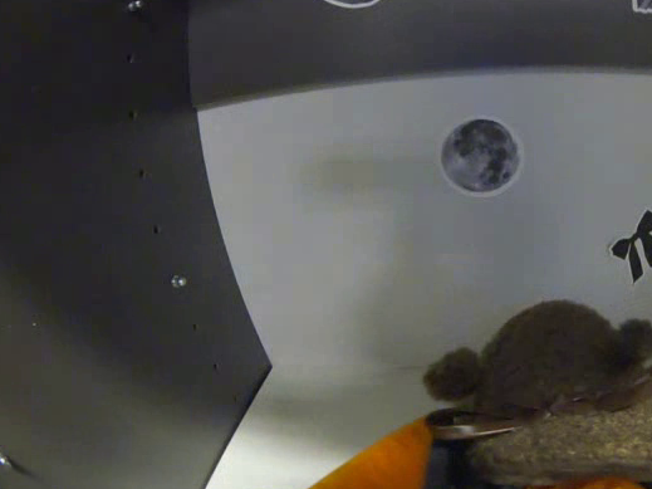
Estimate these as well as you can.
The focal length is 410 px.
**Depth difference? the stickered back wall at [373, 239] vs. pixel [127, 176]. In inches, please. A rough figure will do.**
2

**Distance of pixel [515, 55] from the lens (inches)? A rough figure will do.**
6

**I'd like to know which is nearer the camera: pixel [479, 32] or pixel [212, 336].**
pixel [479, 32]

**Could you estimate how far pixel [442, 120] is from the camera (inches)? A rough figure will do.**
7

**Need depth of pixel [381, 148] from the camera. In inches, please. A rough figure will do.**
8

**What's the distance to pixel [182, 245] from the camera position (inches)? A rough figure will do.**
9

